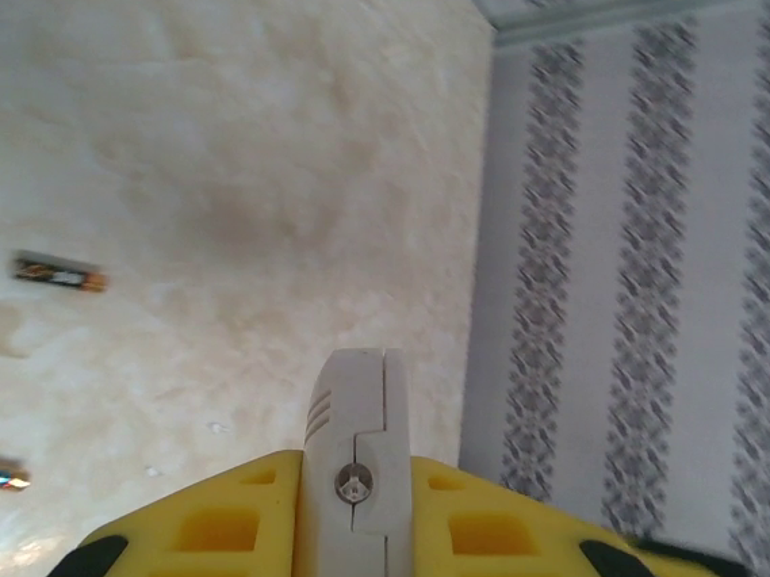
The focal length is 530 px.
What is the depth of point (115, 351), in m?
0.29
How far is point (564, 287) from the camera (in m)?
0.73
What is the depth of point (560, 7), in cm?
73.1
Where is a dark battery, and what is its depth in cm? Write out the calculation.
Pixel: (39, 268)
Endpoints: (14, 263), (108, 280)
Size in pixels = sqrt((108 - 14)**2 + (280 - 263)**2) = 96 px
Actual size ~ 4.5 cm
Distance = focal length * actual size / size in pixels = 530 * 4.5 / 96 = 24.8 cm
